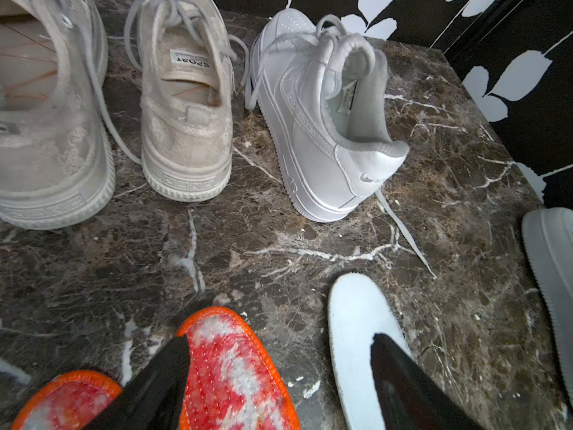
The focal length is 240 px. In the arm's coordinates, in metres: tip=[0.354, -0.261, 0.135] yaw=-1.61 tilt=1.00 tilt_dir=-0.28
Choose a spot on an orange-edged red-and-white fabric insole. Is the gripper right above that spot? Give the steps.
Orange-edged red-and-white fabric insole: pixel (232, 372)
Where the gripper would land: (227, 345)
Error right in the image ≈ 0.006 m
Error up in the image ≈ -0.017 m
Image right, in the arm's axes = (cos(yaw), sin(yaw)) = (cos(-1.61), sin(-1.61)) = (-0.039, -0.999)
Image up, in the arm's axes = (-sin(yaw), cos(yaw)) = (0.999, -0.039)
Move = error right * image right + error up * image up = 0.006 * (-0.039, -0.999) + (-0.017) * (0.999, -0.039) = (-0.017, -0.005) m
Goal = tip + move = (0.354, -0.261) + (-0.017, -0.005) = (0.337, -0.266) m
Length of the move = sqrt((-0.017)^2 + (-0.005)^2) = 0.018 m
Lined up (within 0.02 m)? 0.018 < 0.02, so yes
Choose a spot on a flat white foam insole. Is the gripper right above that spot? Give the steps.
Flat white foam insole: pixel (351, 327)
Where the gripper would land: (227, 345)
Error right in the image ≈ 0.112 m
Error up in the image ≈ 0.013 m
Image right, in the arm's axes = (cos(yaw), sin(yaw)) = (cos(-1.61), sin(-1.61)) = (-0.039, -0.999)
Image up, in the arm's axes = (-sin(yaw), cos(yaw)) = (0.999, -0.039)
Move = error right * image right + error up * image up = 0.112 * (-0.039, -0.999) + 0.013 * (0.999, -0.039) = (0.009, -0.112) m
Goal = tip + move = (0.354, -0.261) + (0.009, -0.112) = (0.363, -0.373) m
Length of the move = sqrt(0.009^2 + (-0.112)^2) = 0.112 m
Lined up (within 0.02 m)? 0.112 >= 0.02, so no
